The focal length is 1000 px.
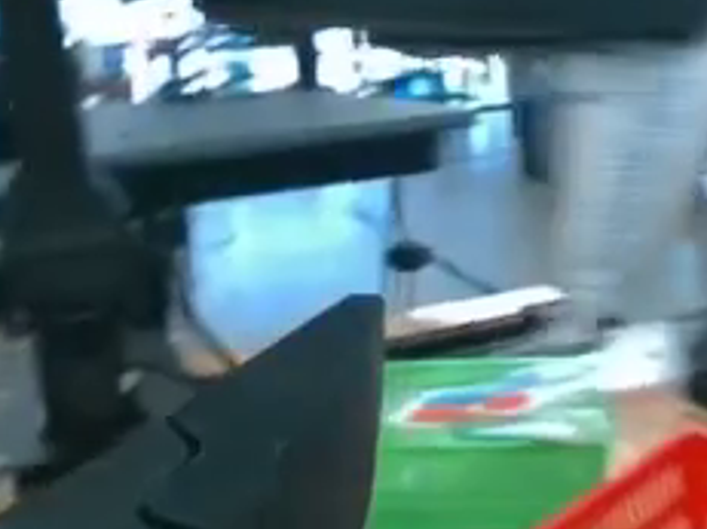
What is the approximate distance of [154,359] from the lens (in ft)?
2.23

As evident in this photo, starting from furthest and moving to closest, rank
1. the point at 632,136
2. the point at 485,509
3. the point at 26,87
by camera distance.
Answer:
the point at 26,87 > the point at 485,509 > the point at 632,136

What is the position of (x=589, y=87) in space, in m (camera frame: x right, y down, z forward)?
(0.036, -0.027, 0.146)

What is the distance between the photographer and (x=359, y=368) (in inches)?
3.67

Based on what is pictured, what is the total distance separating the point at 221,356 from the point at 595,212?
2.041 ft

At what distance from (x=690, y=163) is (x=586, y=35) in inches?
0.98

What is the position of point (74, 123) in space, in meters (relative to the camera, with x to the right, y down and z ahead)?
(-0.155, -0.081, 0.583)

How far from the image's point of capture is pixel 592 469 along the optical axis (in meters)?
0.49

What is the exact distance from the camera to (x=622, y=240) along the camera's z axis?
143 mm

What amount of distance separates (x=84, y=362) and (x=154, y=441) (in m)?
0.59

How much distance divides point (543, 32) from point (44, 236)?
1.623 ft

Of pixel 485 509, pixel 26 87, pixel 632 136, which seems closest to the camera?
pixel 632 136

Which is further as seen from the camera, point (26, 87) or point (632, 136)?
point (26, 87)

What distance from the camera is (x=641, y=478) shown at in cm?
45.4

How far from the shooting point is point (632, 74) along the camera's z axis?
14.4 centimetres

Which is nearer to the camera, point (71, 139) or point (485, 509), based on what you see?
point (485, 509)

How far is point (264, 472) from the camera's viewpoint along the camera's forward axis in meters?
0.07

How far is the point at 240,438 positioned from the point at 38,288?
1.833ft

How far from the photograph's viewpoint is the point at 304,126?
1039mm

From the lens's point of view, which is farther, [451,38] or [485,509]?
[485,509]

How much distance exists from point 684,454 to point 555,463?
0.205ft

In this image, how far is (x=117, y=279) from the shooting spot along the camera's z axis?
617mm

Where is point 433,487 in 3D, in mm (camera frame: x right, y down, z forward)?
(42, 111, 512)
